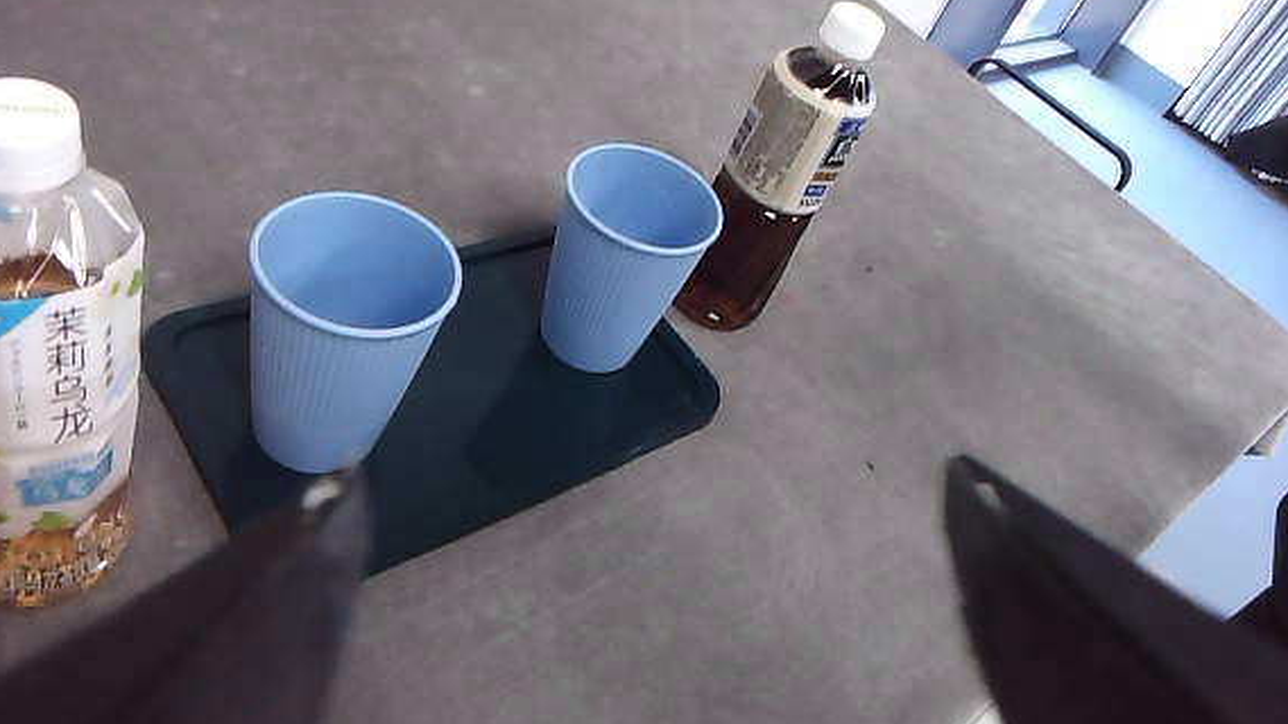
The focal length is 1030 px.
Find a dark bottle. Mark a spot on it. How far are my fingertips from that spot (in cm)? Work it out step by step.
Where the fingertips would meet: at (665, 492), depth ≈ 12.3 cm
Dark bottle: at (788, 166), depth ≈ 55.6 cm
Ahead = object depth − fingertip depth = 55.6 − 12.3 = 43.3 cm
Right of the fingertips ≈ 7.0 cm
Down from the fingertips ≈ -7.3 cm
Total distance = √(ahead² + right² + down²) = √(43.3² + 7.0² + (-7.3)²) = 44.5 cm
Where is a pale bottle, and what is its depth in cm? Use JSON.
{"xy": [28, 347], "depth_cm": 30.3}
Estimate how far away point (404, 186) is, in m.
0.640
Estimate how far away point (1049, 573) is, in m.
0.093
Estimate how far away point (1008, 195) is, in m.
0.907
